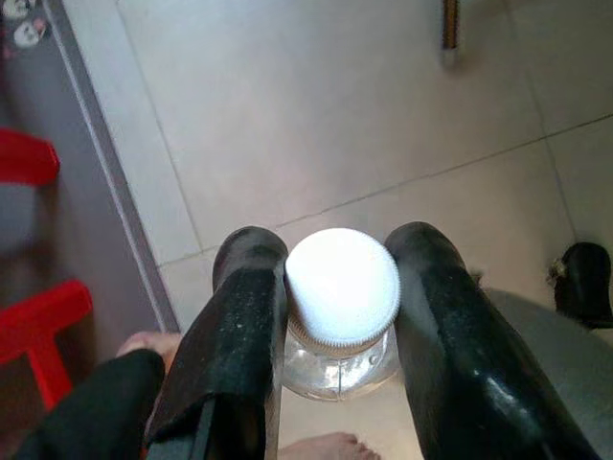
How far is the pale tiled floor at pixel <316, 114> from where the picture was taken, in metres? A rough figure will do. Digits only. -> 0.66
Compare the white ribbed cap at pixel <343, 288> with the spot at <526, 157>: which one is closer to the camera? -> white ribbed cap at pixel <343, 288>
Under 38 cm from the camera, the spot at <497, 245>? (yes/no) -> no
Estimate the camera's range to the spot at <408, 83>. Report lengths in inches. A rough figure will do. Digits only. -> 25
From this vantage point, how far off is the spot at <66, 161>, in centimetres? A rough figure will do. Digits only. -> 70
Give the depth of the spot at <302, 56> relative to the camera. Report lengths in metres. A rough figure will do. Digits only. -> 0.65
